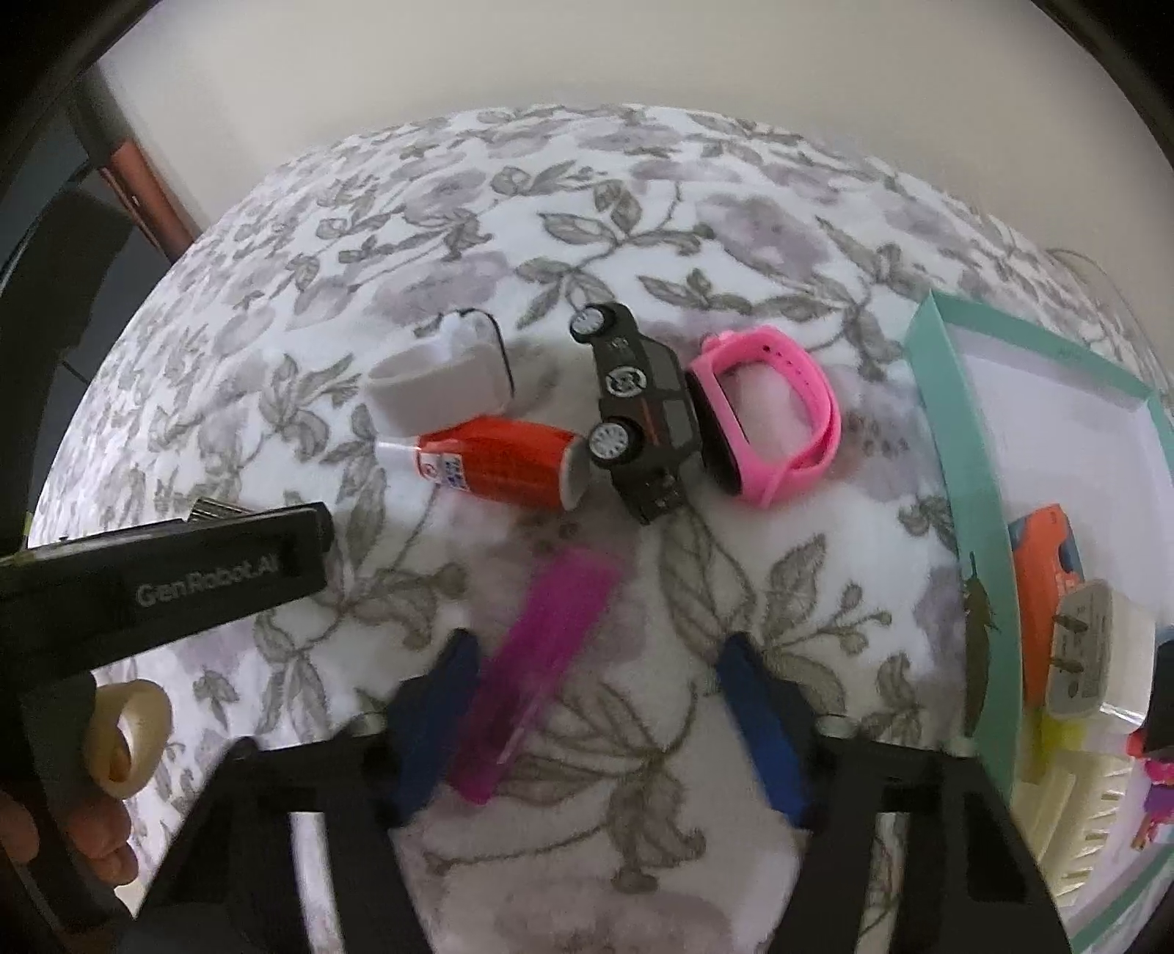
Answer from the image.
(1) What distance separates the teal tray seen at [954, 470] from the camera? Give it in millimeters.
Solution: 121 mm, roughly.
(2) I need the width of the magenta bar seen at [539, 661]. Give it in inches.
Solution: Around 0.8 in across.
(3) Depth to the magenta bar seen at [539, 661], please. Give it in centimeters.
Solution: The camera is 11.8 cm from the magenta bar seen at [539, 661].
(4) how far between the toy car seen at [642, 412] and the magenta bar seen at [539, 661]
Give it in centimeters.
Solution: Around 7.2 cm.
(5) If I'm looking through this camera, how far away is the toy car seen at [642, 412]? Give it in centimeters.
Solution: Depth: 11.4 cm.
